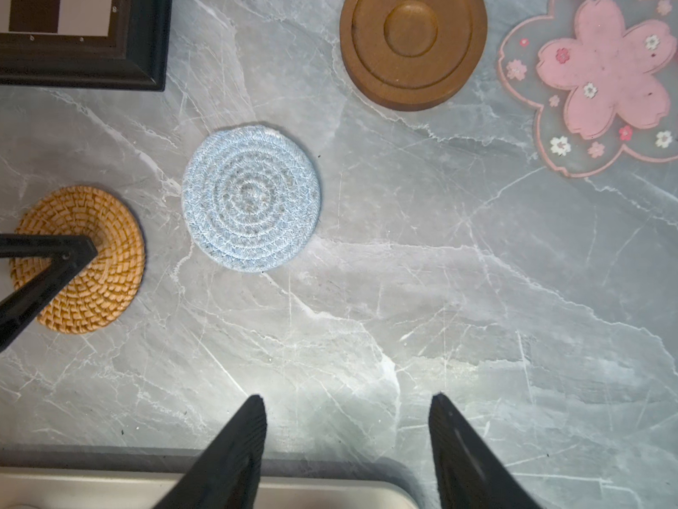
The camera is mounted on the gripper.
From the lens, the surface at column 348, row 439 is about 21.7 centimetres away.
A string stretched from the surface at column 666, row 42 to the table at column 390, row 309 would measure 27.6 centimetres.
Seen from the camera, the tray at column 82, row 484 lies at a depth of 22.5 centimetres.
Along the camera's viewing axis, the table at column 390, row 309 is 21.6 centimetres out.
The z-distance from the camera to the surface at column 666, row 42 is 20.1 centimetres.
Judging by eye, the surface at column 172, row 465 is 22.6 centimetres from the camera.
